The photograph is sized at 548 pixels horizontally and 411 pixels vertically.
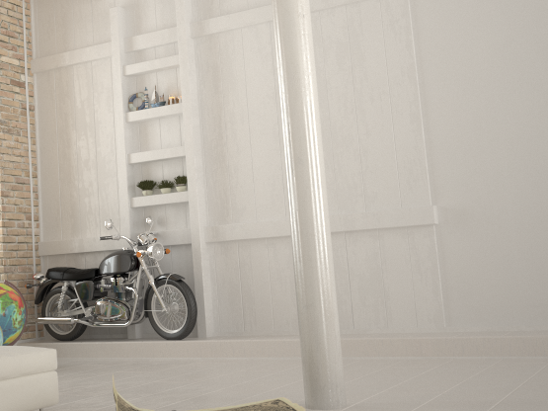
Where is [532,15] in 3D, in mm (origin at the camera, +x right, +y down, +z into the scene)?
(2284, -1711, 8230)

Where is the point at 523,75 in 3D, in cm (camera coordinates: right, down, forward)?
(220, -117, 825)

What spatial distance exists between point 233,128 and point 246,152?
11.8 inches

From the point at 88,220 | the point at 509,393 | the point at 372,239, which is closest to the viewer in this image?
the point at 509,393

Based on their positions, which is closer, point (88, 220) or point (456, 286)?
point (456, 286)

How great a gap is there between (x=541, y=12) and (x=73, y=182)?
209 inches

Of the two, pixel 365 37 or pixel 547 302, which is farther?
pixel 365 37

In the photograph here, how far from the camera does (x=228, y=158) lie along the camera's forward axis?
369 inches

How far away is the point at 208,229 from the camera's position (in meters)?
9.35

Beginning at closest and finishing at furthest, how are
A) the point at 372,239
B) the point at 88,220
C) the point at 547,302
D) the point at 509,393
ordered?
the point at 509,393
the point at 547,302
the point at 372,239
the point at 88,220

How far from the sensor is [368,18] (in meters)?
8.81

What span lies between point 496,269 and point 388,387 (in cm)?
253

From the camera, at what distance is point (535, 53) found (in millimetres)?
8218

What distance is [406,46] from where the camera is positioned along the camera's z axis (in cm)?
865

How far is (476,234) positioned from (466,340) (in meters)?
1.06

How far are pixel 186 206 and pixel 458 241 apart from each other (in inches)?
112

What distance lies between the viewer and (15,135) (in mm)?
10044

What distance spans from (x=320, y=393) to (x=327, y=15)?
4748 mm

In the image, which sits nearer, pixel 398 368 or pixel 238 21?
pixel 398 368

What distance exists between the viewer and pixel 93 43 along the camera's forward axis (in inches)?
399

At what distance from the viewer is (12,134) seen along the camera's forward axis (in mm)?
9989

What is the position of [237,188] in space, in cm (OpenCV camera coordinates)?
(-39, -18, 932)

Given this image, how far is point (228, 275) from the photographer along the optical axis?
9.32 meters
